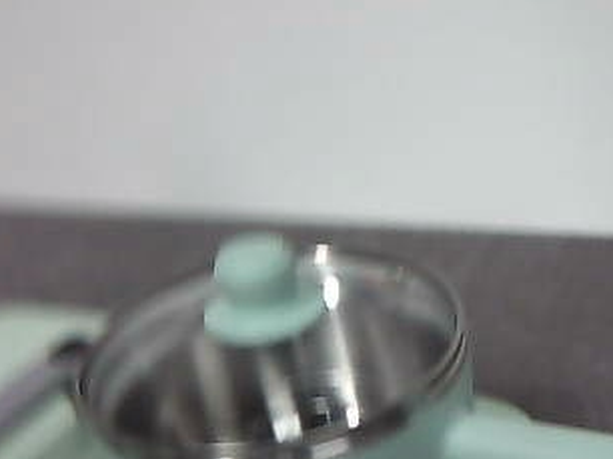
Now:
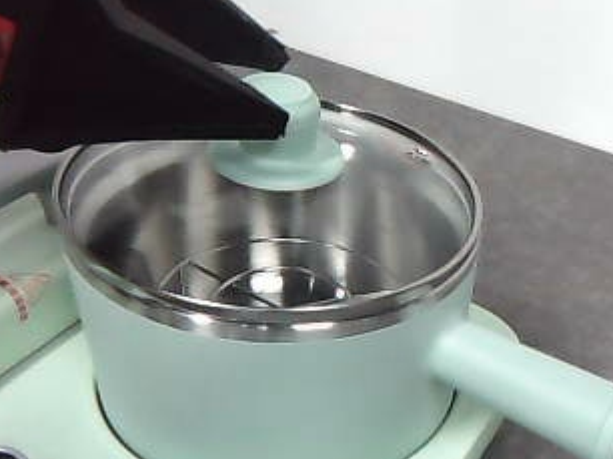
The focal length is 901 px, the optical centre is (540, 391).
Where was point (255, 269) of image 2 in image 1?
[274, 415]
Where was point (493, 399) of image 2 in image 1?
out of view
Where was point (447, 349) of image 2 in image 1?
[459, 443]
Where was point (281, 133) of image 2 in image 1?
[264, 291]
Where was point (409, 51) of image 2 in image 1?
[384, 189]
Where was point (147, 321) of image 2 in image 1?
out of view
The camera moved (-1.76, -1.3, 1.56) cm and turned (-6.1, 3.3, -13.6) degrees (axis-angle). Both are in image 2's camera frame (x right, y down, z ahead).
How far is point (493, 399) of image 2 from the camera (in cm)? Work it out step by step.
Match in image 1: out of view, so can't triangulate
Estimated depth ≈ 34.4 cm
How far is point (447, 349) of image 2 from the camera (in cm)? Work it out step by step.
Match in image 1: (459, 443)
Lens distortion: small
With the camera's turn undone = (459, 443) rotated by (6.1, -3.3, 13.6) degrees = (408, 321)
Disparity in x = 408 - 447 = -39 px
Pixels from centre = 408 - 540 = -132 px
Depth = (focal length * move right - pixels from centre * move ahead) / disparity = (901 * (-1.76) - (-132) * 1.56) / (-39) = (-1585.76 - (-205.92)) / (-39) = -1379.84 / (-39) = 35.4 cm
